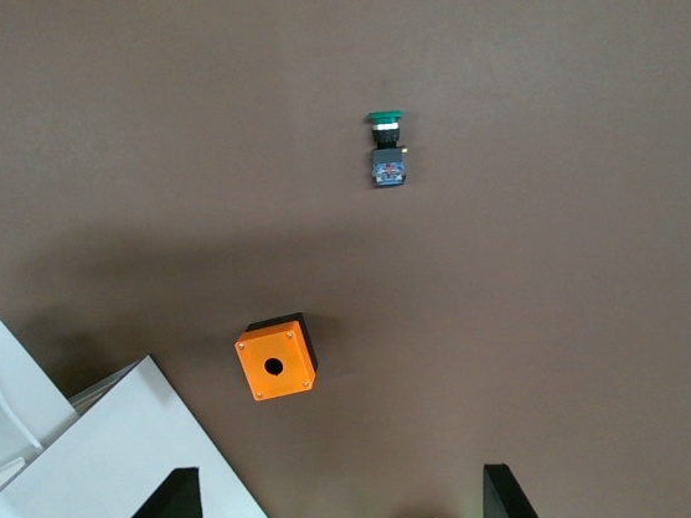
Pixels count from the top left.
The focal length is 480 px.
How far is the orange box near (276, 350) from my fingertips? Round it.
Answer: 40cm
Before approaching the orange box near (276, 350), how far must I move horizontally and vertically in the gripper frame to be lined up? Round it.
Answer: left by 10cm, down by 4cm
